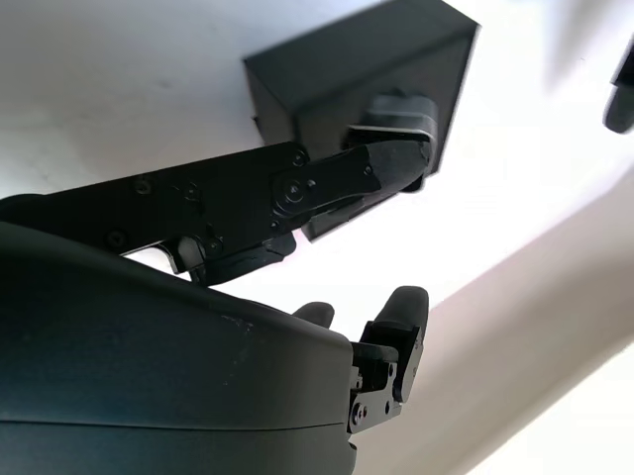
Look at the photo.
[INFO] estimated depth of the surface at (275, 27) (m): 0.15
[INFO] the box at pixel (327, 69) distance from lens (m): 0.14
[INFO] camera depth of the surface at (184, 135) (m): 0.15
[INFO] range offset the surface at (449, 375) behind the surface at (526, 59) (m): 0.38
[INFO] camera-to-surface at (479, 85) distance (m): 0.25
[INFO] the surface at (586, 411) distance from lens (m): 0.62
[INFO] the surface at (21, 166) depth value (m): 0.13
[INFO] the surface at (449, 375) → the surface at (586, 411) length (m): 0.22
